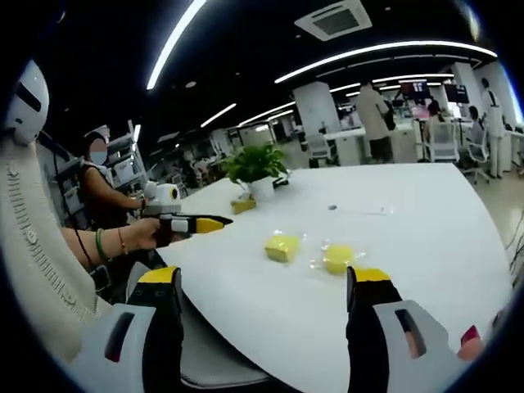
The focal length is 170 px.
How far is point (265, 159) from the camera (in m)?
0.928
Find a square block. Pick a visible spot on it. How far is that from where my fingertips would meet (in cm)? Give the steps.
Where the fingertips would meet: pixel (278, 264), depth ≈ 12.8 cm
Square block: pixel (282, 247), depth ≈ 48.2 cm
Forward = object depth - fingertip depth = 48.2 - 12.8 = 35.4 cm
Right of the fingertips ≈ 4.2 cm
Down from the fingertips ≈ 10.2 cm
Straight-line distance = sqrt(forward^2 + right^2 + down^2) = sqrt(35.4^2 + 4.2^2 + 10.2^2) = 37.1 cm
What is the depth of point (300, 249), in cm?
51.2
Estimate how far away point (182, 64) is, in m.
2.177
